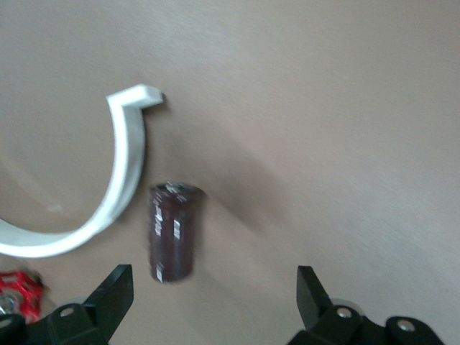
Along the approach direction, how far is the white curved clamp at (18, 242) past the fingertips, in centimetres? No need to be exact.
4 centimeters

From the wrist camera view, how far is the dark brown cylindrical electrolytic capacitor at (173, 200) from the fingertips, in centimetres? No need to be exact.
5 centimeters

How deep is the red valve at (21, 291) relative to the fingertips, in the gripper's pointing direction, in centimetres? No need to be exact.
4 centimeters

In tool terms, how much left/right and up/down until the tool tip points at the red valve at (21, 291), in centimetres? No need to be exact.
15 centimeters left; 3 centimeters down

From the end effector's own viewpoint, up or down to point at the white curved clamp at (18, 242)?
Up

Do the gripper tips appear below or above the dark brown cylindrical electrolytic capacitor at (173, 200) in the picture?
Below

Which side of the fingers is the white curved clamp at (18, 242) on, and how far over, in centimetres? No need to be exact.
14 centimeters left

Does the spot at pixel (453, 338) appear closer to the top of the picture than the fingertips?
No

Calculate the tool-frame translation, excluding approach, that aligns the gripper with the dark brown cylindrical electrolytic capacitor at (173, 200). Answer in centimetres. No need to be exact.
3 centimeters left; 5 centimeters up

